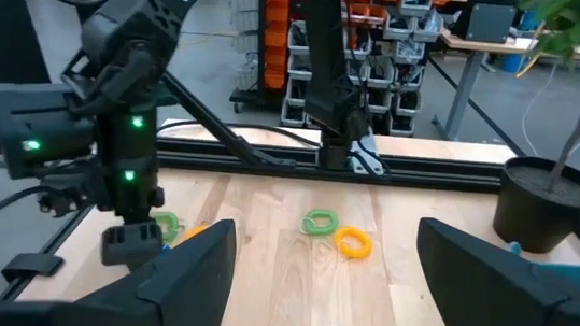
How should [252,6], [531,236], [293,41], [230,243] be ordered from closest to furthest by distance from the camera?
[230,243]
[531,236]
[293,41]
[252,6]

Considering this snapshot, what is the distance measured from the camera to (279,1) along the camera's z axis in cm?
230.3

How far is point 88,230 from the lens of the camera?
1.535ft

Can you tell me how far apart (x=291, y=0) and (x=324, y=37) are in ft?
6.442

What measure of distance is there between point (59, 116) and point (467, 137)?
2.789 m

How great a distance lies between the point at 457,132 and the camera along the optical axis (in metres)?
2.670

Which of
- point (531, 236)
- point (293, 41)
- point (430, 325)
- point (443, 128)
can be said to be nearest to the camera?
point (430, 325)

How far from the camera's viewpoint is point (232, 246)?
0.334 feet

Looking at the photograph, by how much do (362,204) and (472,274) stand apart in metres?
0.476

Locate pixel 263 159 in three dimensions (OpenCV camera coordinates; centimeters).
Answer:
(-4.6, -0.5, 59.2)

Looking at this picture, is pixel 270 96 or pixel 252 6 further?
pixel 270 96

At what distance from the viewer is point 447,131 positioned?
101.63 inches

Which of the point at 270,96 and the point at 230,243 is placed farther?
the point at 270,96

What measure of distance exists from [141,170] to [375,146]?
429 millimetres

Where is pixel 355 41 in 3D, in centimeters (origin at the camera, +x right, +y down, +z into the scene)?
(39.2, -72.5, 209.7)

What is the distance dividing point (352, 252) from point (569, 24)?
349 millimetres

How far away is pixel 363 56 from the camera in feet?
6.895

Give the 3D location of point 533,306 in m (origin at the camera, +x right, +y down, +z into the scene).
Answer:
(0.043, 0.026, 0.060)

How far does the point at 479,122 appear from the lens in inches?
112.56

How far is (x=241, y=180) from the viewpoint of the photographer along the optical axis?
587 millimetres

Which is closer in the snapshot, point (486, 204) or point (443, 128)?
point (486, 204)

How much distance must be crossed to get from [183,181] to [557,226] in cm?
53.7

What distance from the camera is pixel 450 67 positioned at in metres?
3.771
